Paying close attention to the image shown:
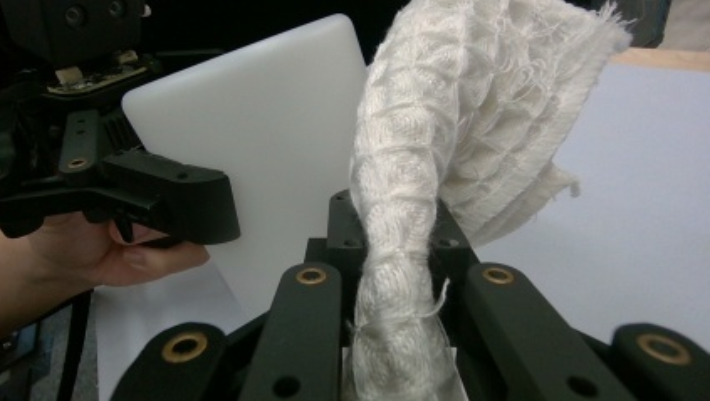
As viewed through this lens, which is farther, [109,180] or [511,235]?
[511,235]

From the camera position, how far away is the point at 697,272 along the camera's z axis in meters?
0.18

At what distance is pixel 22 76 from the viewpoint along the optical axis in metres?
0.15

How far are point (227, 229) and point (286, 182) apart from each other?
30mm

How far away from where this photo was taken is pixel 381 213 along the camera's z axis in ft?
0.27

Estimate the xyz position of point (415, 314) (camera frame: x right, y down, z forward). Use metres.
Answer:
(0.012, 0.023, 0.072)

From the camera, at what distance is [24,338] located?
4.165 feet

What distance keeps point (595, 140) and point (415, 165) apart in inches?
10.15

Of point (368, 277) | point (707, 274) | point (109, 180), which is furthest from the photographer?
point (707, 274)

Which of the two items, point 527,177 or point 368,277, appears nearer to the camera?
point 368,277

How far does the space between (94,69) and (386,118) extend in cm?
13.5

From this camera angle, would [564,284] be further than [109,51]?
Yes

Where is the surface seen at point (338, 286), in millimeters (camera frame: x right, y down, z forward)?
(-3, 16, 69)

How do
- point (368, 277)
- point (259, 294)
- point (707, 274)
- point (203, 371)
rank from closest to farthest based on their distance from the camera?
point (203, 371) < point (368, 277) < point (259, 294) < point (707, 274)

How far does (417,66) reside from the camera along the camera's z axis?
0.09 metres

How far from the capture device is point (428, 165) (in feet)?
0.28

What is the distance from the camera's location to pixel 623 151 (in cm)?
25.7

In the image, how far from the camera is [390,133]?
86 mm

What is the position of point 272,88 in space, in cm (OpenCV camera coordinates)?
(-2.7, -3.7, 11.8)

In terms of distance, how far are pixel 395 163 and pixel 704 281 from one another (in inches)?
7.43

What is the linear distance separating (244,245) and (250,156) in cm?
3.5

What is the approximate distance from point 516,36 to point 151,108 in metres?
0.11

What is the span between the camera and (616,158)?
0.835 feet
